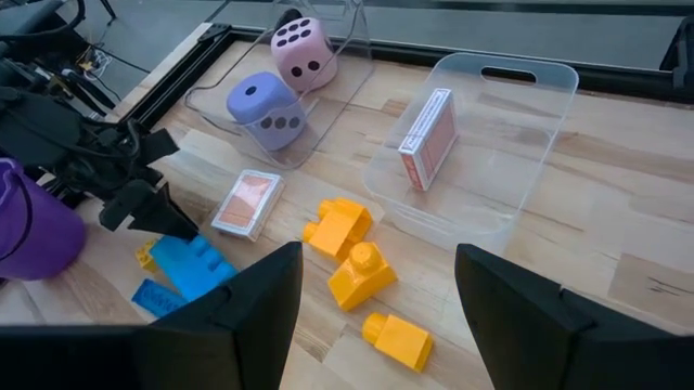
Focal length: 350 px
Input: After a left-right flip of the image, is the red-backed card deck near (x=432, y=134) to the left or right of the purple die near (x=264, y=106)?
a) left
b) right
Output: a
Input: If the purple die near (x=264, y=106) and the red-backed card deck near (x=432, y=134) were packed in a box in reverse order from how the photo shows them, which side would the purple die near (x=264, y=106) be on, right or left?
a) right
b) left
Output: a
